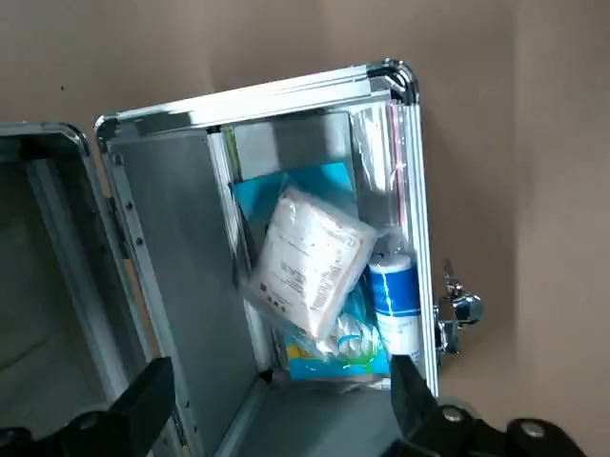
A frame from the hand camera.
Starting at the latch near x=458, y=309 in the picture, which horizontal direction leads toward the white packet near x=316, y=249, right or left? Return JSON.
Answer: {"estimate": "left"}
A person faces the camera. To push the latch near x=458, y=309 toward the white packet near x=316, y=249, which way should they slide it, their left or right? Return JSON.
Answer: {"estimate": "right"}
